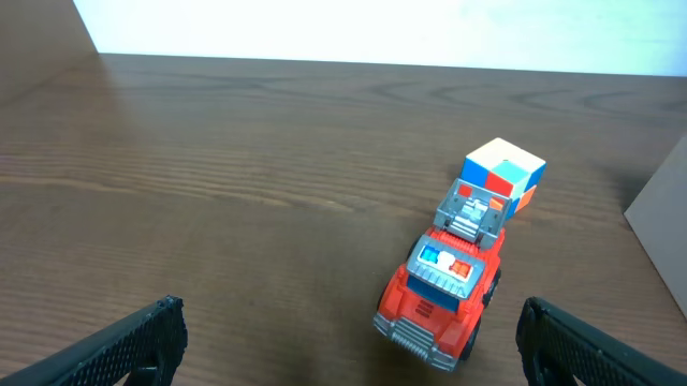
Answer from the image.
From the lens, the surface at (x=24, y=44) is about 20.3 inches away.
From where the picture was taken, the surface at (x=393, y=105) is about 18.8 inches away.
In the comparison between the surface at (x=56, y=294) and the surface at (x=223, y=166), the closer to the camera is the surface at (x=56, y=294).
